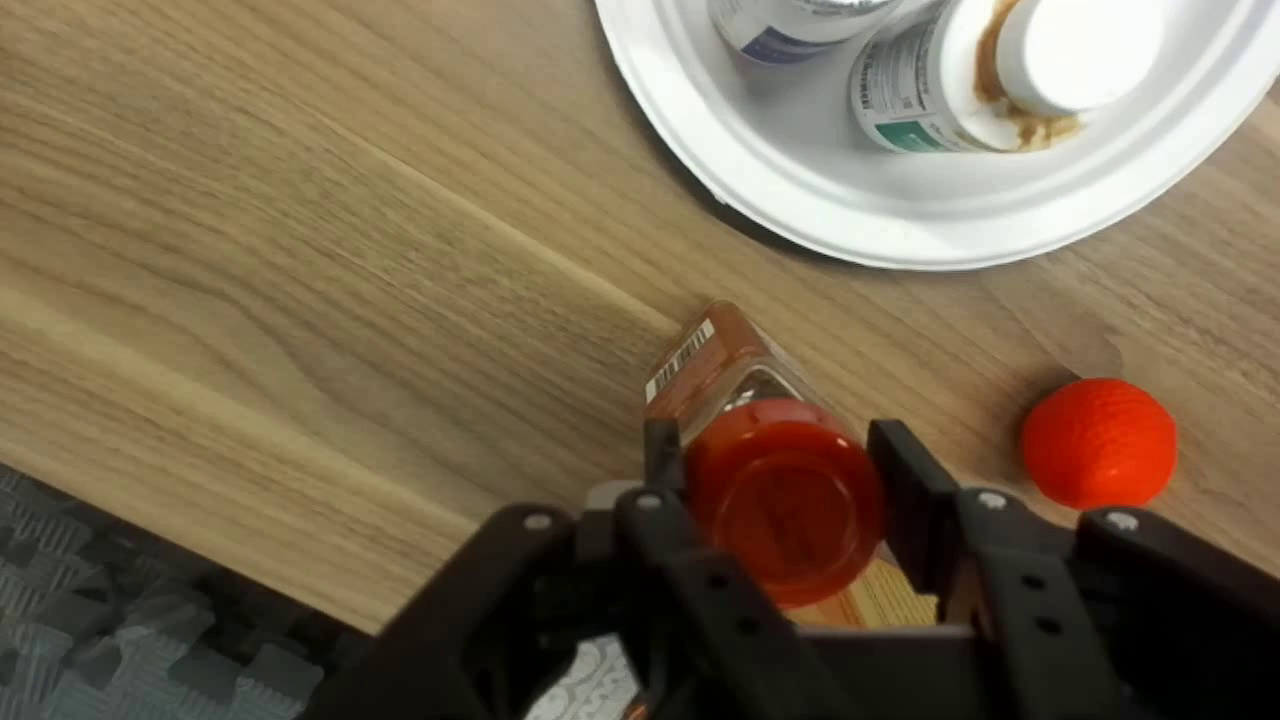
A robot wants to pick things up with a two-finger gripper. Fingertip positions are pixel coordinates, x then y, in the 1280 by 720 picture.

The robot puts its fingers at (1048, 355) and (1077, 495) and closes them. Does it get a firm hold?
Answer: Yes

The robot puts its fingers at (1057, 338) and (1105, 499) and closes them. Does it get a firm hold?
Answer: Yes

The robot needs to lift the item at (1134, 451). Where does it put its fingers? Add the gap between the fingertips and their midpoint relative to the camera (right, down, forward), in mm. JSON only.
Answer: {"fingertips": [[994, 460], [1157, 394]], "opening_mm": 58, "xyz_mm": [149, 22, 254]}

